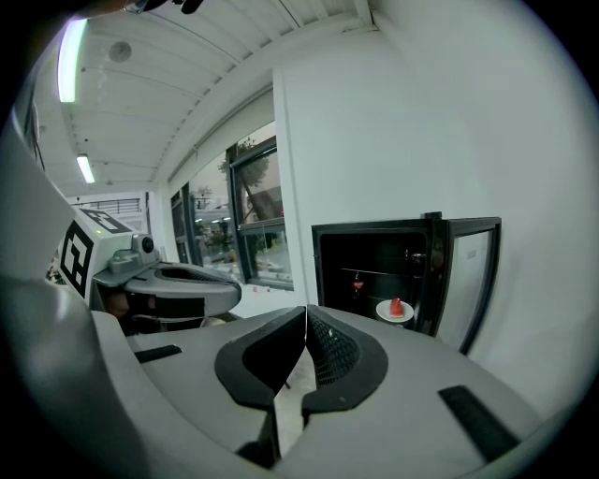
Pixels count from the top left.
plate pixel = (383, 310)
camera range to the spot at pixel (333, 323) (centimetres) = 7.7
